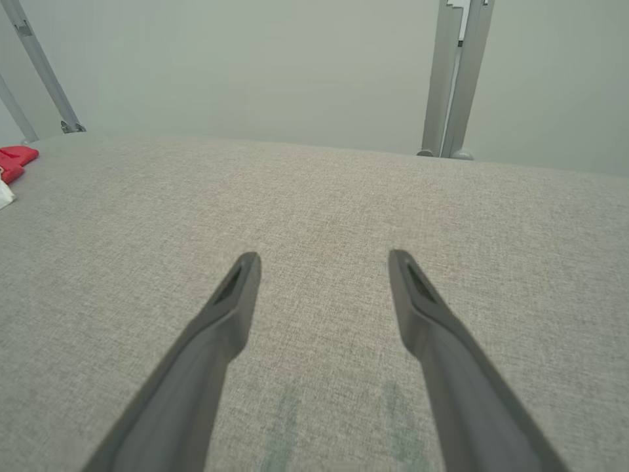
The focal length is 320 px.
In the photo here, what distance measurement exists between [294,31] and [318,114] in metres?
0.150

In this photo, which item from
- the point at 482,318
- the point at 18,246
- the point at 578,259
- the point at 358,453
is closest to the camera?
the point at 358,453

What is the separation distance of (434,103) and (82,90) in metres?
0.886

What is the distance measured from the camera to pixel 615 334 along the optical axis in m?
0.161

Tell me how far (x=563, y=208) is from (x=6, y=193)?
50.7 cm

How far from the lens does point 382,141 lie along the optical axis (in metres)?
0.636

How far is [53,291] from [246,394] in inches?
6.42

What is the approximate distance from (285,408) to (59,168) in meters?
0.401

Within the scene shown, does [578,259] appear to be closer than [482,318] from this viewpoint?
No

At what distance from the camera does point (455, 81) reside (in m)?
0.535

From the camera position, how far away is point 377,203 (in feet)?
0.859

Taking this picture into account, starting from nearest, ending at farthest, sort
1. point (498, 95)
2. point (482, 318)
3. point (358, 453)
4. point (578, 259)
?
1. point (358, 453)
2. point (482, 318)
3. point (578, 259)
4. point (498, 95)

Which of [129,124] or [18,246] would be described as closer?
[18,246]

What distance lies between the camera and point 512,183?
283 millimetres

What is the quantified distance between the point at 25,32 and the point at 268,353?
1090 millimetres

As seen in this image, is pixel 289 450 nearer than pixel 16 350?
Yes

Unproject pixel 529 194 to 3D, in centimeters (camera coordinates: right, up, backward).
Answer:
(17.7, 3.4, -26.5)

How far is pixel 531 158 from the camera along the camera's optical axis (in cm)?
56.7

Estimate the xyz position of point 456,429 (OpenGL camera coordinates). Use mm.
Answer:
(27, -37, -61)

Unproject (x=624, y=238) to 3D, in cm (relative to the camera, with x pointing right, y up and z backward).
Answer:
(21.2, -0.2, -21.5)

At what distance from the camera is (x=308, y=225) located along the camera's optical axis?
0.244 metres

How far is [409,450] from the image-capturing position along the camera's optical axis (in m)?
0.131

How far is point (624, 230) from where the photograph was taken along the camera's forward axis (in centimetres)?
22.2
